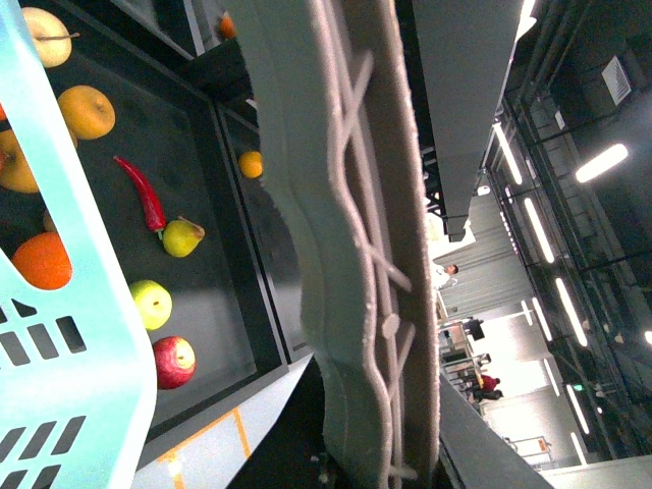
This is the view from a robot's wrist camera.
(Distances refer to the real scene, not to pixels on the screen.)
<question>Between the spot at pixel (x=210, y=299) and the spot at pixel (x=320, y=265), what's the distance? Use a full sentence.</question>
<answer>The spot at pixel (x=210, y=299) and the spot at pixel (x=320, y=265) sit about 837 millimetres from each other.</answer>
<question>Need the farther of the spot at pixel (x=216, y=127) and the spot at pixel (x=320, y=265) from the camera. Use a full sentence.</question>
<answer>Depth comparison of the spot at pixel (x=216, y=127) and the spot at pixel (x=320, y=265): the farther is the spot at pixel (x=216, y=127).</answer>
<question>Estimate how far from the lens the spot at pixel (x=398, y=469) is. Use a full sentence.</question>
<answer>The spot at pixel (x=398, y=469) lies at roughly 65 millimetres from the camera.</answer>
